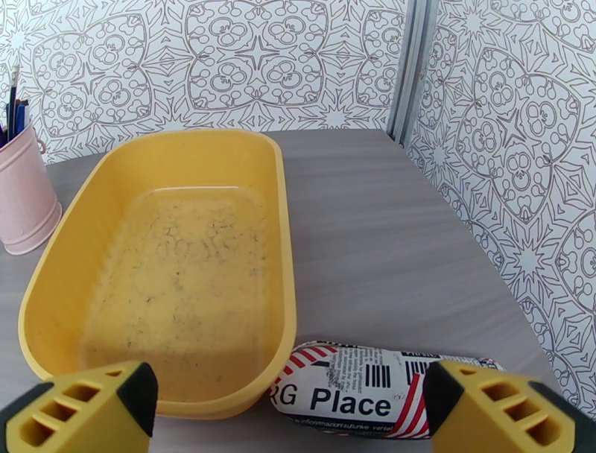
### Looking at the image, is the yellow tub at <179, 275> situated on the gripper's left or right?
Left, that's it.

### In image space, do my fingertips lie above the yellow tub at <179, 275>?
No.

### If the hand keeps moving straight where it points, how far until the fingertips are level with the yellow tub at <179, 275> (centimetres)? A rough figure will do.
About 13 cm along the axis.

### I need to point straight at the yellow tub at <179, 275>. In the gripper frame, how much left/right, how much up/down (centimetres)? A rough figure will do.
It's 9 cm left and 5 cm down in the gripper's frame.

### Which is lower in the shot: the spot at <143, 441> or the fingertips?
In the shot, the spot at <143, 441> appears lower than the fingertips.

